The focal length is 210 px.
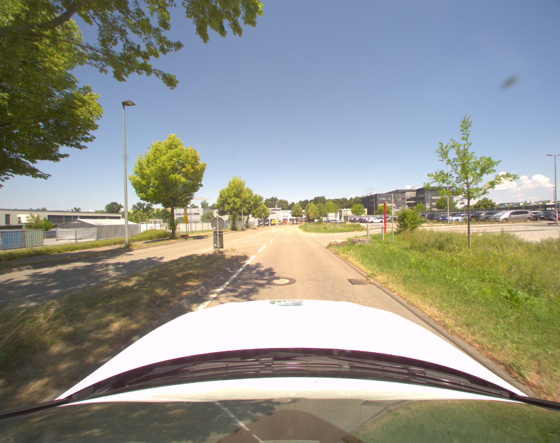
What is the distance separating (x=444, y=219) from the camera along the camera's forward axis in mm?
37490

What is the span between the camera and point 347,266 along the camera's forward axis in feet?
23.5

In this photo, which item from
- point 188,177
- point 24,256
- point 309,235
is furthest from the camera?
point 309,235

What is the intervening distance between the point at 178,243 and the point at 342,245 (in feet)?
39.1

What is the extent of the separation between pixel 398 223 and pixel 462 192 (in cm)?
923

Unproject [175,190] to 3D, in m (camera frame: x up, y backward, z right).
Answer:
(2.30, -16.57, -8.58)

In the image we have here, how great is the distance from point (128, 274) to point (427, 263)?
858cm

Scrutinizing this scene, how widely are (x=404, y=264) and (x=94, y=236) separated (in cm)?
5551

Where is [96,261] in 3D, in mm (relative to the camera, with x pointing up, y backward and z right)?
(-1608, -8354, -7486)

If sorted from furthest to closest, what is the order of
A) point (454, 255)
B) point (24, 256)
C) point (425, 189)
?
point (24, 256) > point (425, 189) > point (454, 255)

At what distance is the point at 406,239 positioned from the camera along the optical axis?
12.5 m

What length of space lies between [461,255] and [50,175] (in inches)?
589

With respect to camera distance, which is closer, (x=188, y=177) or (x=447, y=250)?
(x=447, y=250)

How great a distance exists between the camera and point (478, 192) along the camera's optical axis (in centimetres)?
649

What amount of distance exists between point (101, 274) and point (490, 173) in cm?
1285

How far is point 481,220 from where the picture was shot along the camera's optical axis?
27.5 metres

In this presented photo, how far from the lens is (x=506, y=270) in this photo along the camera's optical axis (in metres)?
5.07

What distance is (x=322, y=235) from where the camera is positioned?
22929 millimetres

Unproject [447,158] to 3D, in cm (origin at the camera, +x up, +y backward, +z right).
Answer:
(209, -718, 560)

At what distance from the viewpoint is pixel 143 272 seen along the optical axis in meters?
5.69

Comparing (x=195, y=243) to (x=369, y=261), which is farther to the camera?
(x=195, y=243)

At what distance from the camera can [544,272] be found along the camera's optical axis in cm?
414

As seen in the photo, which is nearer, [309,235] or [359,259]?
[359,259]
